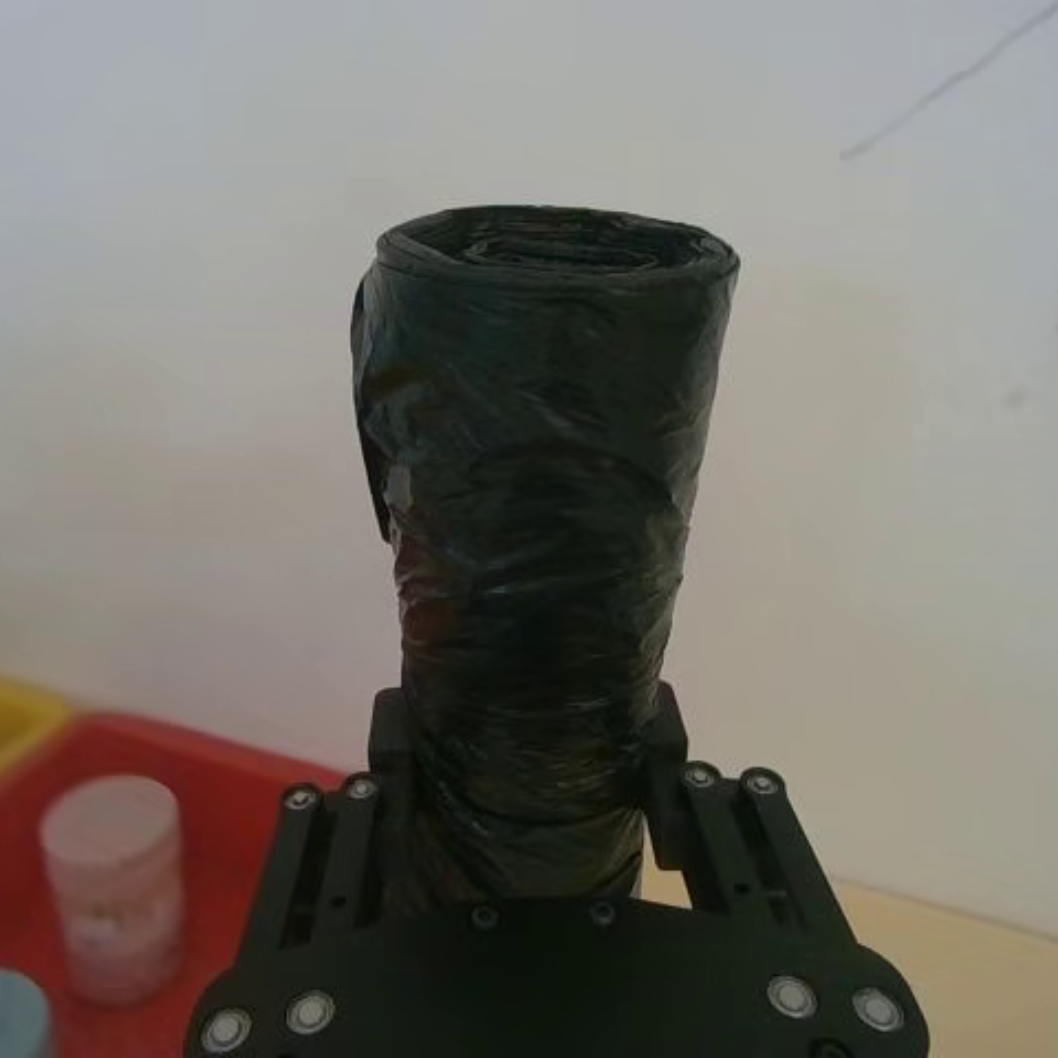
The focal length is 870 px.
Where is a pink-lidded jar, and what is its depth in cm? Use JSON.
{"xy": [113, 843], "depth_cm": 32.6}
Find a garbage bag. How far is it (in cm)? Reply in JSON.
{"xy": [538, 347], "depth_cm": 9.7}
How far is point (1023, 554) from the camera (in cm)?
28.1
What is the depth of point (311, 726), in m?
0.400
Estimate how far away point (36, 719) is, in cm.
41.8
